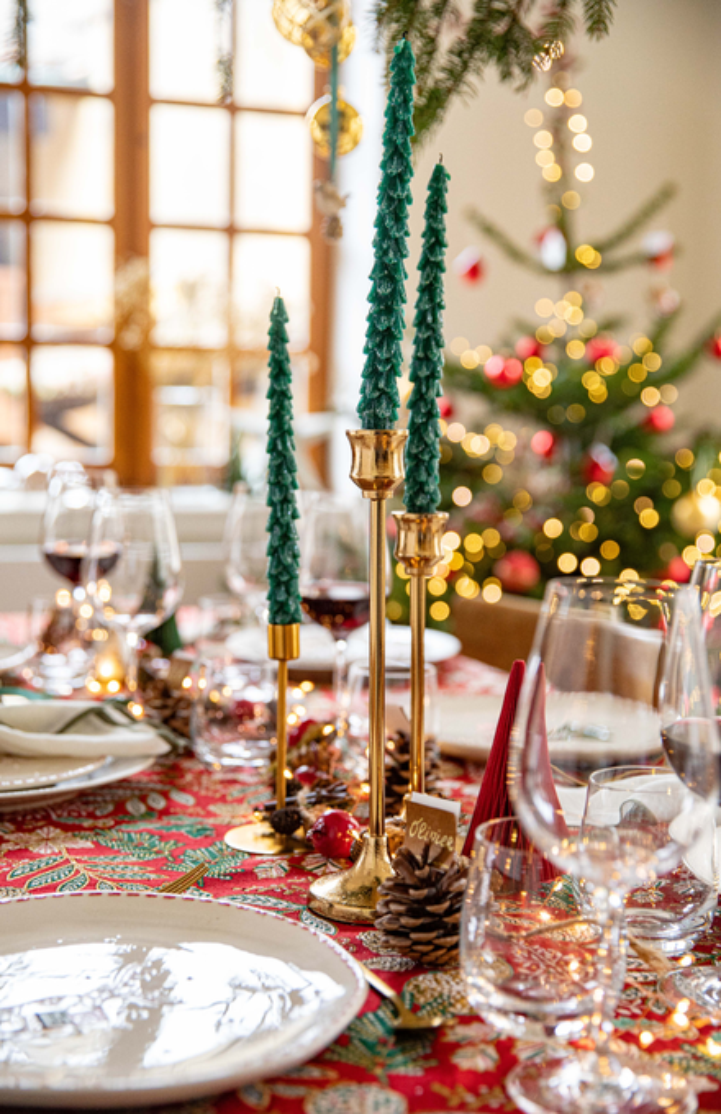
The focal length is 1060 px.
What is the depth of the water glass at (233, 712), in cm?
94.0
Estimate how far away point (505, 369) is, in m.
2.752
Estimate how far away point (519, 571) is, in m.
2.705
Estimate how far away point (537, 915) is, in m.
0.486
